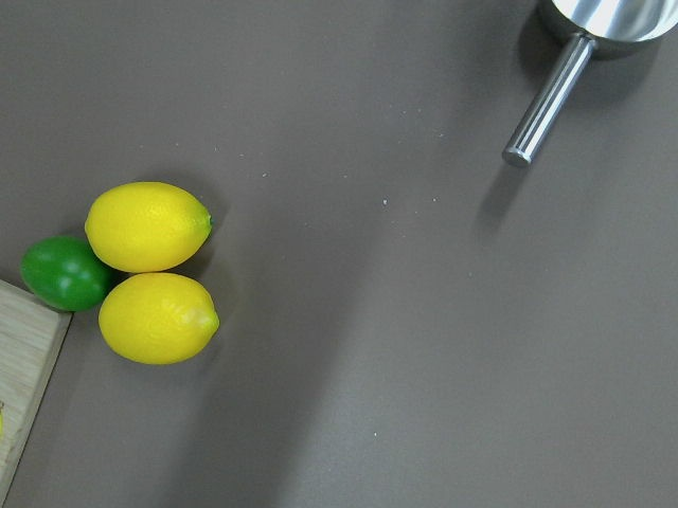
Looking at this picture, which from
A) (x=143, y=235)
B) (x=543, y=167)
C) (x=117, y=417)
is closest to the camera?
(x=143, y=235)

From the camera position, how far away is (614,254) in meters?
0.354

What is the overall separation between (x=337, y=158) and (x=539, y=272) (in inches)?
6.87

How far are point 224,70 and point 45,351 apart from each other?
26.7 cm

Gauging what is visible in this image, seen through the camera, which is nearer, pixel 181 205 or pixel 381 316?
pixel 181 205

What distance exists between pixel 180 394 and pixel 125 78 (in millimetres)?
263

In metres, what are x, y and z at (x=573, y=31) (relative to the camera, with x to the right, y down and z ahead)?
(0.152, -0.145, 0.319)

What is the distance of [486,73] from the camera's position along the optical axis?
1.217 ft

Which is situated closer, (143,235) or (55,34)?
(143,235)

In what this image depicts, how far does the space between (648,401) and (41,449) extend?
0.472 metres

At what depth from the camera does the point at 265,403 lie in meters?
0.380

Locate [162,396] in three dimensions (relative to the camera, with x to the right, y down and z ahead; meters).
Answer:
(-0.142, 0.115, 0.391)

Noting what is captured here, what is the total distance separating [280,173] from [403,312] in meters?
0.145

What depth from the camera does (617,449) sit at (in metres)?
0.348

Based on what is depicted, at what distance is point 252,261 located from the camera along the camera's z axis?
386 millimetres

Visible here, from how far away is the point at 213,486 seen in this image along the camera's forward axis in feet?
1.256

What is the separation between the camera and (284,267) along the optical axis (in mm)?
383

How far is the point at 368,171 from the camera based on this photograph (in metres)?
0.379

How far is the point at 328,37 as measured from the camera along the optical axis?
1.271 feet

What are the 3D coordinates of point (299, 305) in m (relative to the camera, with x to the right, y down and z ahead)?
(-0.032, 0.041, 0.381)

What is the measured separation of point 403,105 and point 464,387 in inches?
8.62

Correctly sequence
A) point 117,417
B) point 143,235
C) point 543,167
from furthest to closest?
point 117,417 → point 543,167 → point 143,235
